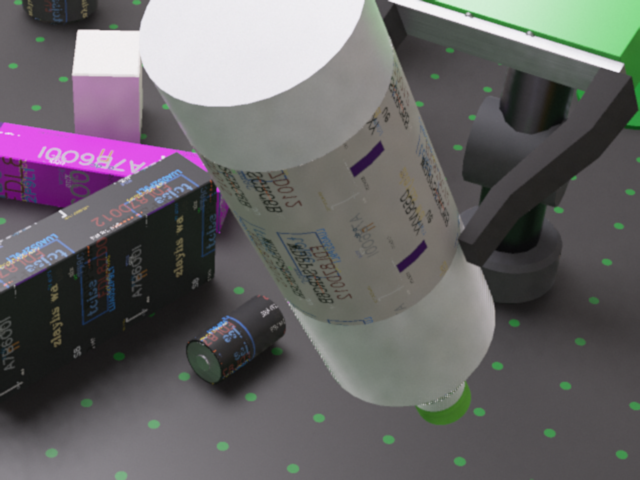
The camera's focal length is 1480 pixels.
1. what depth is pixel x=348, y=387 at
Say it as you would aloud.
seventy-one centimetres
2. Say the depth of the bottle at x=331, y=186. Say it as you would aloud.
fifty-six centimetres
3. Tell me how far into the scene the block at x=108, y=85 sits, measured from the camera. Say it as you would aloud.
one hundred ten centimetres
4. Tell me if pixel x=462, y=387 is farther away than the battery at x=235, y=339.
no
